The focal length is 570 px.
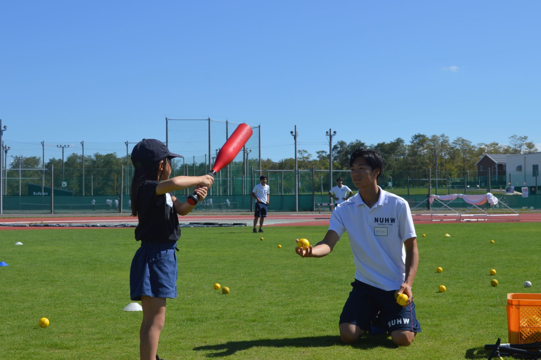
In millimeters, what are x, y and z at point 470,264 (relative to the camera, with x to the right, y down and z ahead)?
(3861, 1633, 10951)

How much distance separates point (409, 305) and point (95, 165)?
4467 cm

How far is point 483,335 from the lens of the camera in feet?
18.2

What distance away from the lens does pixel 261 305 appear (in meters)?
7.19

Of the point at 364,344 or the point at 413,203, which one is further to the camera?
the point at 413,203

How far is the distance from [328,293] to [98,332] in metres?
3.36

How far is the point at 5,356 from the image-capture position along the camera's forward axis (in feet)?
16.6

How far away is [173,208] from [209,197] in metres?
36.3

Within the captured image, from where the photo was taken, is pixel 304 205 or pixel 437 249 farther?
pixel 304 205

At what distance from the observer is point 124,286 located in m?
8.68

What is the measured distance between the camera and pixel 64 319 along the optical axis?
6.49 m

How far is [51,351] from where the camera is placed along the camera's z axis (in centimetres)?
524

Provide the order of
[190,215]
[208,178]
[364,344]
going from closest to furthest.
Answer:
[208,178], [364,344], [190,215]

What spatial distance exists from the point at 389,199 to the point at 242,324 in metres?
2.11

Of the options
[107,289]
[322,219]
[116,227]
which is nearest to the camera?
[107,289]

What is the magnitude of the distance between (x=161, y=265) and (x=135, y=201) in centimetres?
52

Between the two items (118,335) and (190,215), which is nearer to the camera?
(118,335)

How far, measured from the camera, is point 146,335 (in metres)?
4.18

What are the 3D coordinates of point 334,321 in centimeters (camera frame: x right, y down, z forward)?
(71, 157, 632)

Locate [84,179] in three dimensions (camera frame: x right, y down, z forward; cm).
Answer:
(-1370, -3, 4178)

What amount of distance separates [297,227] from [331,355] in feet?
58.6

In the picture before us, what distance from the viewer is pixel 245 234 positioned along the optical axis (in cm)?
1889

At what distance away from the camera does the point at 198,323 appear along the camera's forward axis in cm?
629
